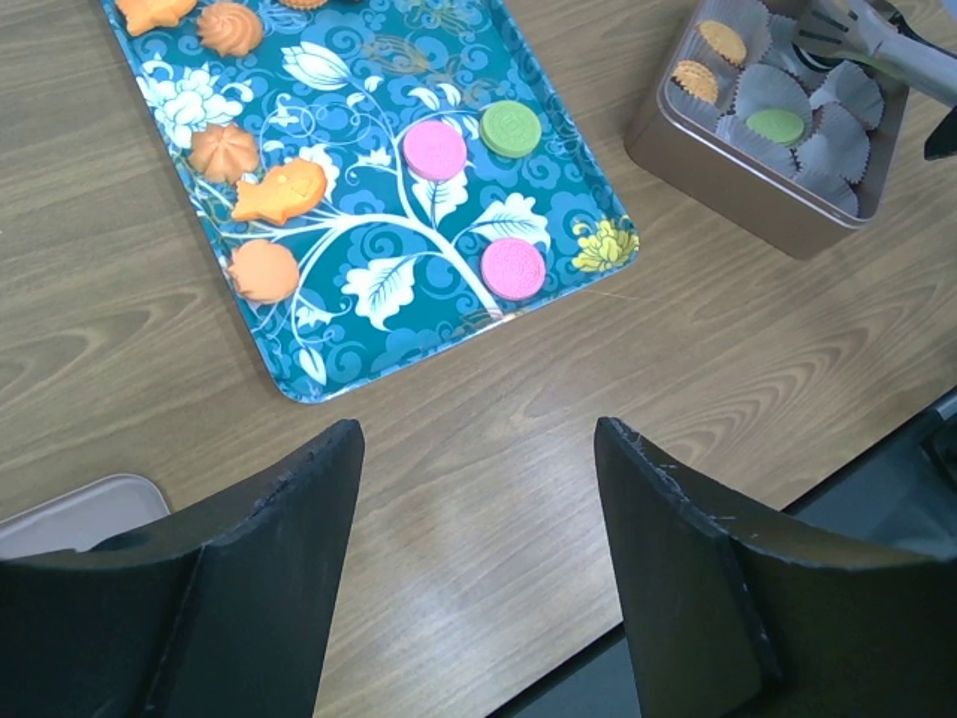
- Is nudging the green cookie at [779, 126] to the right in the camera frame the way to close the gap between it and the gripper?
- No.
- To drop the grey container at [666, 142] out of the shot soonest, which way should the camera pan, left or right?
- Left.
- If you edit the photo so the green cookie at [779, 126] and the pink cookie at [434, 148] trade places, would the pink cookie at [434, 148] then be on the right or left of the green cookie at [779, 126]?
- Right.
